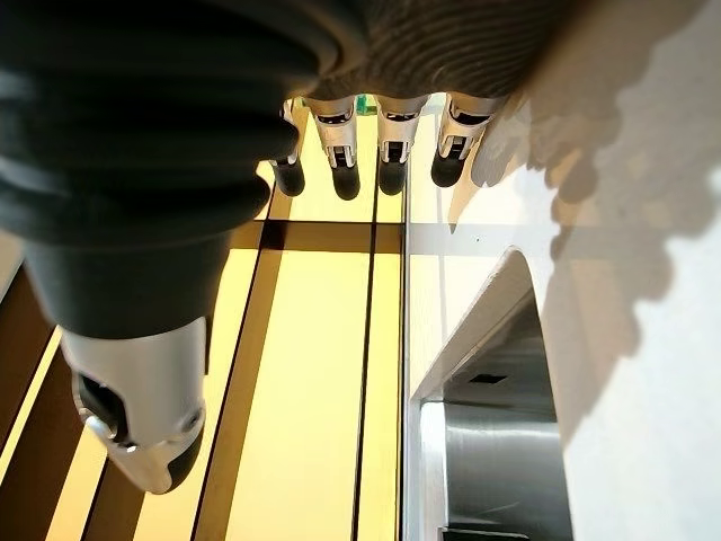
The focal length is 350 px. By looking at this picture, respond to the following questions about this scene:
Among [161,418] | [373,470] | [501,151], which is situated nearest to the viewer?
[161,418]

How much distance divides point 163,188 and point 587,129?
0.226 feet

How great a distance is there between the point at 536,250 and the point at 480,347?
108 mm

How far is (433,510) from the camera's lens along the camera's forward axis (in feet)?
1.444

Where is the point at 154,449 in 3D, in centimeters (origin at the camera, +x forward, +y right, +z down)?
(7.3, -3.9, 3.3)

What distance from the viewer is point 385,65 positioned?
3.19 inches

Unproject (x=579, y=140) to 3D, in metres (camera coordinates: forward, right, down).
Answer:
(0.062, 0.041, -0.026)

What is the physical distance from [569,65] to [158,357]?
93 mm

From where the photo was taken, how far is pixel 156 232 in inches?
2.03

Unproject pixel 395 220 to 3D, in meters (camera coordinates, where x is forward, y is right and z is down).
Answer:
(0.733, 0.106, -0.142)

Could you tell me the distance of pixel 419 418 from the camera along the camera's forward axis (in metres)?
0.497

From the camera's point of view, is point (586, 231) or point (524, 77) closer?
point (586, 231)

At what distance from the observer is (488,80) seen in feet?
0.281

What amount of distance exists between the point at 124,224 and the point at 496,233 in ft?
0.289

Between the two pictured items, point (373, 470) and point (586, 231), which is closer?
point (586, 231)

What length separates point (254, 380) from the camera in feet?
2.212

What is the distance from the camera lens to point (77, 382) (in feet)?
0.211

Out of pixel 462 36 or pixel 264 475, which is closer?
pixel 462 36

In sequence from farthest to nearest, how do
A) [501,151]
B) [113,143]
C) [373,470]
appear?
[373,470] → [501,151] → [113,143]

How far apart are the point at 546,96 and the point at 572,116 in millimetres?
13

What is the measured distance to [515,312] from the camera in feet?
0.379

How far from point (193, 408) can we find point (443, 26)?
9.2 cm

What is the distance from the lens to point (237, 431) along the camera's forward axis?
63.6 centimetres
